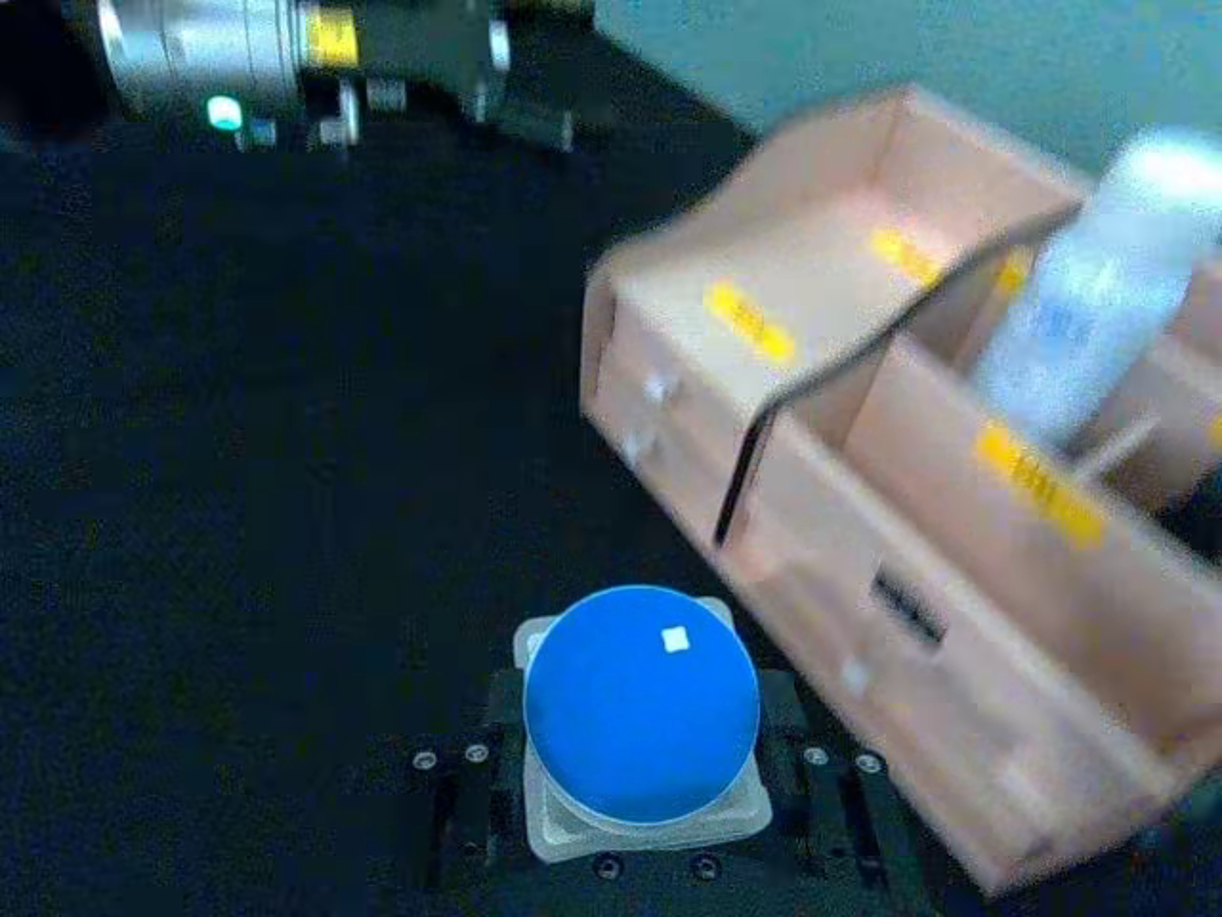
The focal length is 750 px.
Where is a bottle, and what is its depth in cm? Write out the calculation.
Position in the image: (1110, 277)
Edges: (1054, 236), (1166, 325)
Apparent size = √((1166 − 1054)² + (325 − 236)²) = 143 px
Real size ≈ 4.4 cm
Distance from the camera = focal length × real size / apparent size = 750 × 4.4 / 143 = 23.1 cm
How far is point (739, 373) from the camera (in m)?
0.304
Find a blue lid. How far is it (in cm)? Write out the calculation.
Position in the image: (642, 692)
Edges: (642, 587), (642, 824)
Apparent size = 824 − 587 = 237 px
Real size ≈ 4.5 cm
Distance from the camera = focal length × real size / apparent size = 750 × 4.5 / 237 = 14.2 cm
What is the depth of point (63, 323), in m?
0.404
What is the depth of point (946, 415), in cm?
28.0
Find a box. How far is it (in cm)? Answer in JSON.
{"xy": [1003, 648], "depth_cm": 22.5}
